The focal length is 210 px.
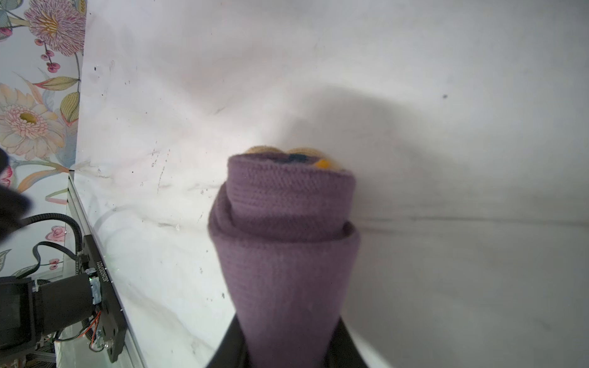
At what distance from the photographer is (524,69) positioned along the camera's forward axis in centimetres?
6.4

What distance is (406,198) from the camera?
0.084 metres

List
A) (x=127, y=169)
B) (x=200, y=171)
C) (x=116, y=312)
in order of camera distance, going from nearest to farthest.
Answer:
(x=200, y=171) → (x=127, y=169) → (x=116, y=312)

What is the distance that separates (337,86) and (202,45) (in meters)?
0.122

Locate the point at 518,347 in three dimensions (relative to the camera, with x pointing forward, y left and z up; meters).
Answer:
(0.071, -0.069, -0.047)

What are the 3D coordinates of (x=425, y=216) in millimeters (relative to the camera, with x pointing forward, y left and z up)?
(81, -49, -11)

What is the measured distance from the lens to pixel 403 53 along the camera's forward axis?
0.081 metres

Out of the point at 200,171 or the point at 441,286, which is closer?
the point at 441,286

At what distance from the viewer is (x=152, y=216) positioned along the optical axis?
0.212 meters

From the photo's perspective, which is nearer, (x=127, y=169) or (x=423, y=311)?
(x=423, y=311)

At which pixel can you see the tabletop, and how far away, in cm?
(447, 258), 7.9 cm

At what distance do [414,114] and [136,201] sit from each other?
28.1 cm

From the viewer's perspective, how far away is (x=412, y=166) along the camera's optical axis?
0.082m

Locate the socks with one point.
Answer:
[284, 258]

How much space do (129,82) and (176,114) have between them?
0.127 m

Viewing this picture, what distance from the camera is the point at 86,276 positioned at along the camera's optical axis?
0.302 metres

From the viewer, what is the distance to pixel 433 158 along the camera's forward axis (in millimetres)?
78

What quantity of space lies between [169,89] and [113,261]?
26.0 cm

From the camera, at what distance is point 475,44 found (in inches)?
2.74
